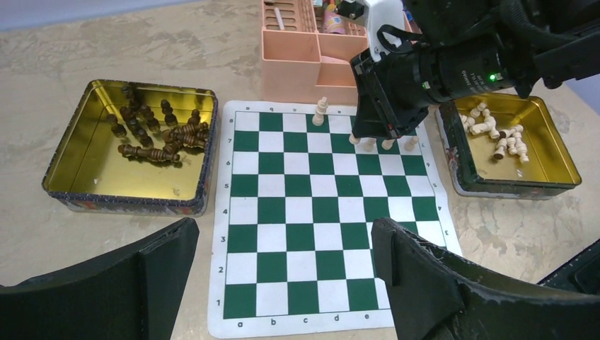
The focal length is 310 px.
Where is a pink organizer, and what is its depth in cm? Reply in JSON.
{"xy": [303, 69], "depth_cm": 43.8}
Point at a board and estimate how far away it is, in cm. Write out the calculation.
Pixel: (307, 188)
Endpoints: (215, 218), (454, 231)
Span in pixels = √((454 − 215)² + (231 − 218)²) = 239 px
True span ≈ 33.2 cm
Depth = focal length × true span ÷ span in pixels = 310 × 33.2 ÷ 239 = 43.1 cm
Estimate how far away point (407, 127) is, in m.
0.327
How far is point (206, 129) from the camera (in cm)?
43.9
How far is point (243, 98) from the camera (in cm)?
49.2
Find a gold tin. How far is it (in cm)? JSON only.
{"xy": [98, 180], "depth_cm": 39.3}
